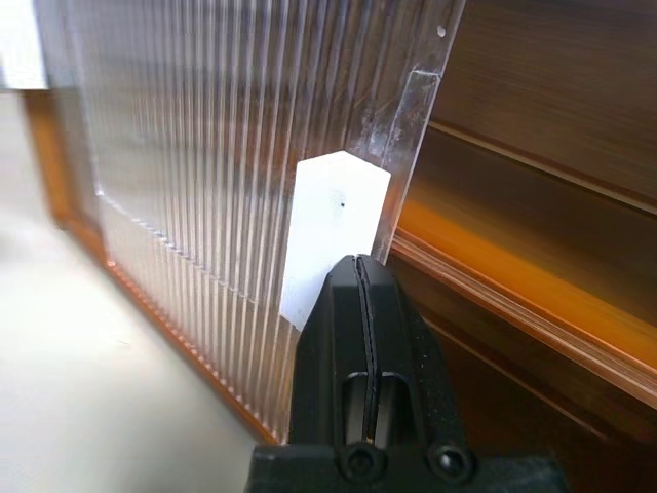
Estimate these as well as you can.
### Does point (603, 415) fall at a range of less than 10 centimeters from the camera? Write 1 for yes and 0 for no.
0

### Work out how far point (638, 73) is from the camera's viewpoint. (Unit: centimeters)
around 12.4 centimeters

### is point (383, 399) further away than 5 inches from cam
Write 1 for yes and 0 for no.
0

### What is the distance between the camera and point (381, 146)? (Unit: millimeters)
around 105 millimeters

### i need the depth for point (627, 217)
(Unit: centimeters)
around 13.6 centimeters

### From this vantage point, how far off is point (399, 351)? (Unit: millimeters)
around 71 millimeters

